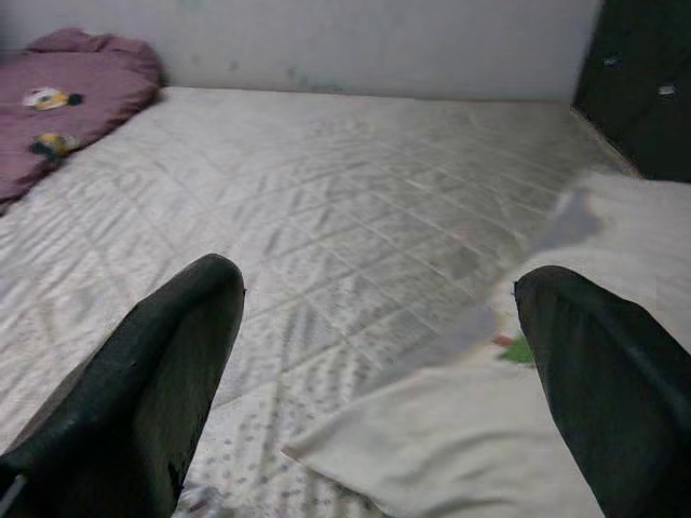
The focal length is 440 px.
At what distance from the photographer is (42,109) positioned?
3.638 feet

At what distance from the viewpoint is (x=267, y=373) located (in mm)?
494

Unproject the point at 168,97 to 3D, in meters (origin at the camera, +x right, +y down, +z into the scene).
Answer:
(-0.510, -0.461, 1.267)

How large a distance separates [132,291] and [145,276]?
3.3 cm

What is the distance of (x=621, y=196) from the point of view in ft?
1.755

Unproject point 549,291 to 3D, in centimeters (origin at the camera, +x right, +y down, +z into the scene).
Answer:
(4.2, 0.7, 9.0)

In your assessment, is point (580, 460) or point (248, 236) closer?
point (580, 460)

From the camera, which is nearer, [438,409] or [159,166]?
[438,409]

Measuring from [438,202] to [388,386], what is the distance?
49.6 cm

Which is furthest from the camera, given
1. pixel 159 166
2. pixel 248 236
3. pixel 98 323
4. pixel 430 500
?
pixel 159 166

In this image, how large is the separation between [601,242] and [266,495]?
1.331 feet

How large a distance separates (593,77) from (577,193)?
2.331 feet

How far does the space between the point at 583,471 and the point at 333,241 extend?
630 mm

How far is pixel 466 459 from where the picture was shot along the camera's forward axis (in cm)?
32.1

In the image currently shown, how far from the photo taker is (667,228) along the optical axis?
449 mm

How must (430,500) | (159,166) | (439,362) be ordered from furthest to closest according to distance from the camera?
(159,166), (439,362), (430,500)

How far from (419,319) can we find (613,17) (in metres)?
0.969

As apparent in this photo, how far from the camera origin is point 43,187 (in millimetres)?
851

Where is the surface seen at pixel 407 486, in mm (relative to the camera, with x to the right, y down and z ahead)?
(48, 175, 334)

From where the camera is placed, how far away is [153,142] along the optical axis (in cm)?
100.7

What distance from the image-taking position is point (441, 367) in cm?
37.1

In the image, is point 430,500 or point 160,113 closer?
point 430,500

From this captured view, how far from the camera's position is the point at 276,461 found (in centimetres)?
41.3
